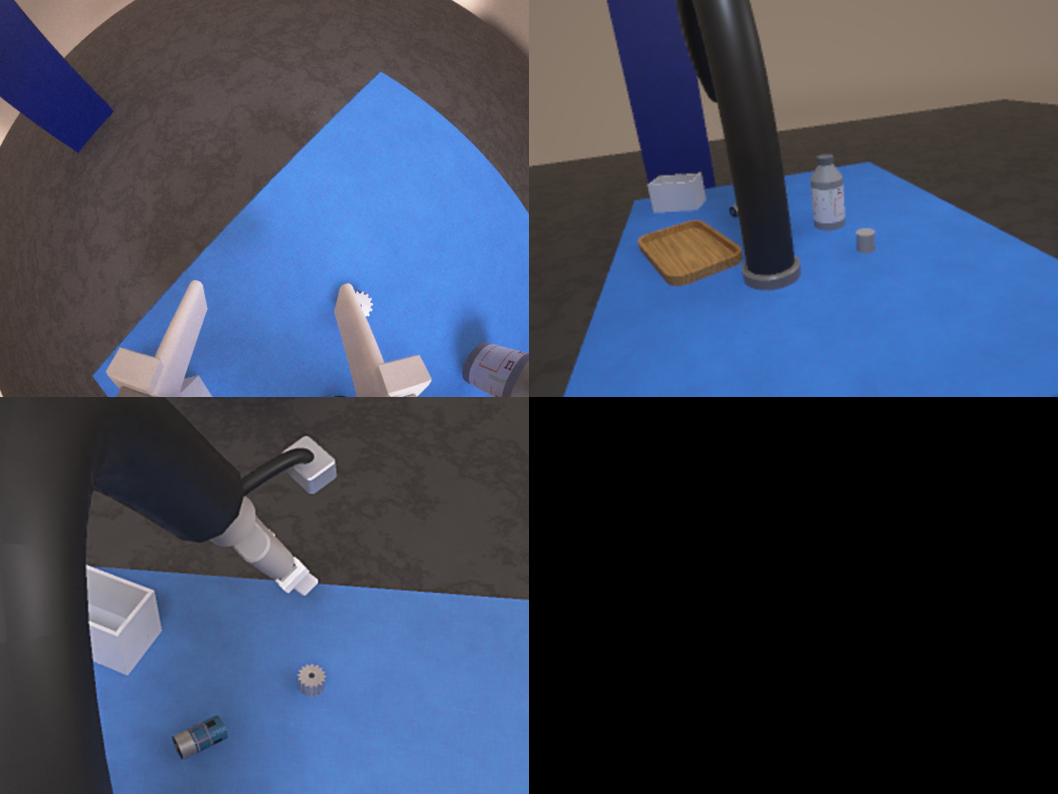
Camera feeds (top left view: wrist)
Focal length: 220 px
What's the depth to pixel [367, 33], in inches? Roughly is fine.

~48 in

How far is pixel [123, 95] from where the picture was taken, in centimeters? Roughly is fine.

~130 cm

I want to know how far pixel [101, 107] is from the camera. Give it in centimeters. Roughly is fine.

~115 cm

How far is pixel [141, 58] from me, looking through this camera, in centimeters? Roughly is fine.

~143 cm

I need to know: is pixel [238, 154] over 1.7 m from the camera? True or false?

False

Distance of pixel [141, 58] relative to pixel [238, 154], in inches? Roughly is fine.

~56 in

